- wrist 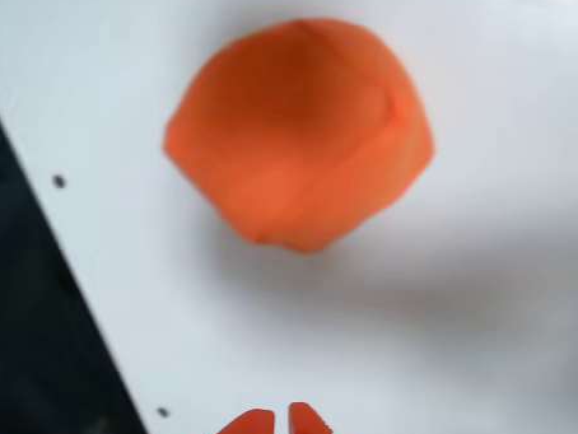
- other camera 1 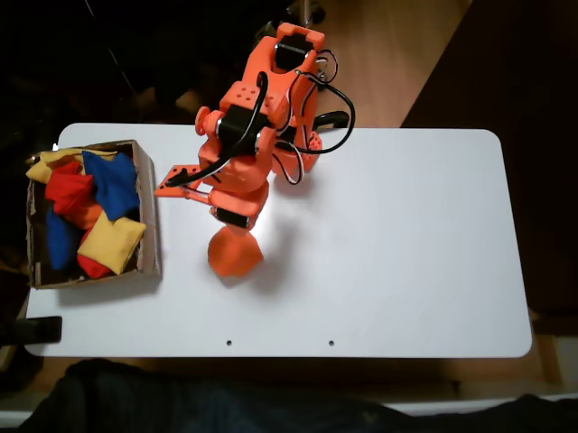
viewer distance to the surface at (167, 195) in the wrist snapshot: 24.0 cm
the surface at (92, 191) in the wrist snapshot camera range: 25.1 cm
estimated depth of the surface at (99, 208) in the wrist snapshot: 25.5 cm
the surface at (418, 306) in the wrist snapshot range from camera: 23.4 cm
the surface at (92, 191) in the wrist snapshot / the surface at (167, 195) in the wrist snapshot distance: 4.9 cm
